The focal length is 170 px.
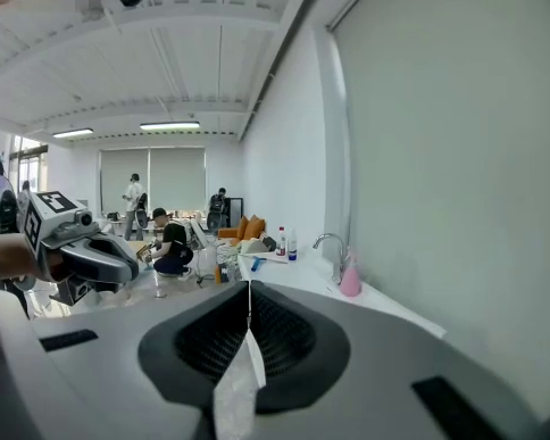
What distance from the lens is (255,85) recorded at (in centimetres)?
192.9

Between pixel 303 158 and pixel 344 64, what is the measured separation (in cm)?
76.0

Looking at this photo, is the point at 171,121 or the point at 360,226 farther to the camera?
the point at 171,121

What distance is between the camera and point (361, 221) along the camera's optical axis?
3.290ft

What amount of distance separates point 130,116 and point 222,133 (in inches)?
91.33

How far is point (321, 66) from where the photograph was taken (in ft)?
2.939

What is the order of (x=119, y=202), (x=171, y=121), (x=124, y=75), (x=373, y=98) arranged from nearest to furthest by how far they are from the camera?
(x=373, y=98) < (x=124, y=75) < (x=171, y=121) < (x=119, y=202)

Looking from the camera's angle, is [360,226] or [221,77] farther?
[221,77]

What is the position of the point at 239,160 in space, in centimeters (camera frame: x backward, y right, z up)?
(-431.6, -94.0, 157.3)

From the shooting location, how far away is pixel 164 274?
2.102 m

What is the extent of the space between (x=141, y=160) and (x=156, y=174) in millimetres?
585

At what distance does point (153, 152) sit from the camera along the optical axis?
3.618 metres

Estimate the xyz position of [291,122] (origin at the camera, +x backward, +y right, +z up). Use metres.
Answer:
(-1.438, 0.172, 0.895)

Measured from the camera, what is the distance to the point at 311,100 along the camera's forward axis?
3.479 ft

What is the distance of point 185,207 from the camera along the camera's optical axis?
13.551 ft

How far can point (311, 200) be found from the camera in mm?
1210

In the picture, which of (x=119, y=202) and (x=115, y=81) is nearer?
(x=115, y=81)

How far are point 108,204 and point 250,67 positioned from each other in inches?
193.87

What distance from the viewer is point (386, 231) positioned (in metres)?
0.834

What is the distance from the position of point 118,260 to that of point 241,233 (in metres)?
2.488

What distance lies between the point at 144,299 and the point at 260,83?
3.078 m

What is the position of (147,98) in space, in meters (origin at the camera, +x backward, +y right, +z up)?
(-2.014, -2.167, 2.072)

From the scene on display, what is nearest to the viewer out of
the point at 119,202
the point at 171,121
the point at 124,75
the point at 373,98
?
the point at 373,98
